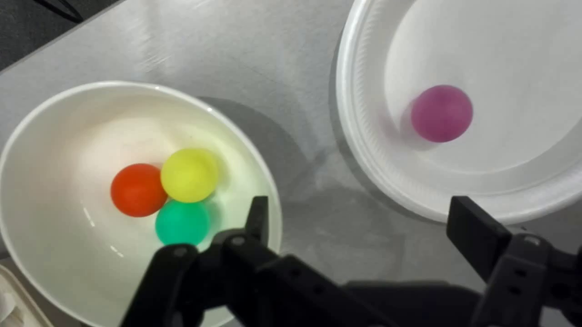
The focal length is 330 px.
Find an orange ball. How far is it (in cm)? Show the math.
Pixel: (139, 190)
Opposite edges: (129, 165), (145, 216)
Size in pixels = sqrt((145 - 129)^2 + (216 - 165)^2) = 53 px
Physical size ≈ 4.0 cm
Depth = focal length * physical size / size in pixels = 330 * 4.0 / 53 = 24.9 cm
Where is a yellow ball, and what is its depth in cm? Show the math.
Pixel: (190, 175)
Opposite edges: (160, 175), (220, 175)
Size in pixels = 220 - 160 = 60 px
Physical size ≈ 4.2 cm
Depth = focal length * physical size / size in pixels = 330 * 4.2 / 60 = 23.1 cm
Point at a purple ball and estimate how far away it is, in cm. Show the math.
Pixel: (442, 114)
Opposite edges: (441, 85), (441, 142)
Size in pixels = 142 - 85 = 57 px
Physical size ≈ 4.0 cm
Depth = focal length * physical size / size in pixels = 330 * 4.0 / 57 = 23.2 cm
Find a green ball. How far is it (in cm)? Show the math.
Pixel: (183, 222)
Opposite edges: (155, 222), (210, 222)
Size in pixels = 210 - 155 = 55 px
Physical size ≈ 4.0 cm
Depth = focal length * physical size / size in pixels = 330 * 4.0 / 55 = 24.0 cm
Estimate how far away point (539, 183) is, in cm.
26.1
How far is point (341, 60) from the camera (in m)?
0.23
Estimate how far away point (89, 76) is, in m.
0.25
